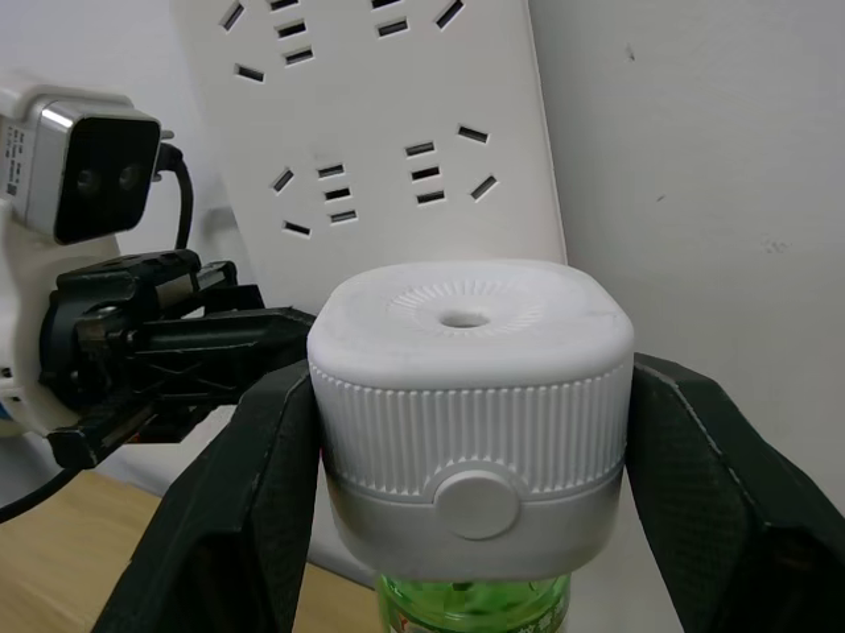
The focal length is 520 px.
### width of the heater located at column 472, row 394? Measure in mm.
50 millimeters wide.

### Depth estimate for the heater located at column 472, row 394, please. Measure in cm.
Its depth is about 7.5 centimeters.

